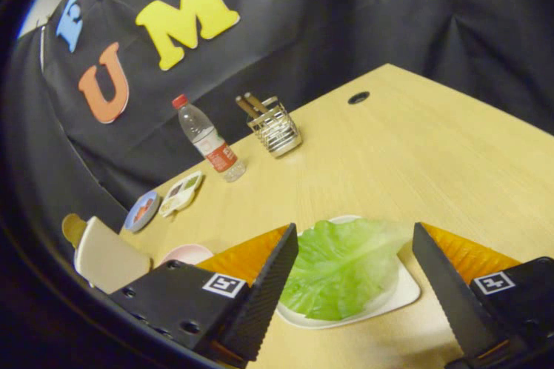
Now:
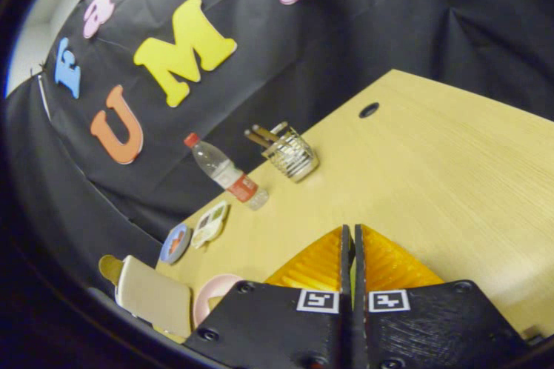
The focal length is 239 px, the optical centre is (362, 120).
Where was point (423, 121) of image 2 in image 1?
[410, 114]
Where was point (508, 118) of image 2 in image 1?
[493, 120]
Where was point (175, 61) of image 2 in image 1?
[176, 26]
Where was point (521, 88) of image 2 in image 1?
[507, 101]
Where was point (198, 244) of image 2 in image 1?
[166, 212]
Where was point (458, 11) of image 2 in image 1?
[461, 19]
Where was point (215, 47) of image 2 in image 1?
[217, 17]
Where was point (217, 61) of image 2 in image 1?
[217, 30]
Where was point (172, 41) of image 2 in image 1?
[177, 6]
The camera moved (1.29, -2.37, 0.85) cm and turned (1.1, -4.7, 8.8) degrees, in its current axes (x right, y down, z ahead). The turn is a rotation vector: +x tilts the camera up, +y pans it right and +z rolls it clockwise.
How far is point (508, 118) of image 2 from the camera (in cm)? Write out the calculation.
Match in image 1: (493, 120)
Lens distortion: too large to triangulate
Depth ≈ 30.0 cm
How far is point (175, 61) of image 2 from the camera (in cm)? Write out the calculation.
Match in image 1: (176, 26)
Lens distortion: too large to triangulate
Depth ≈ 62.5 cm
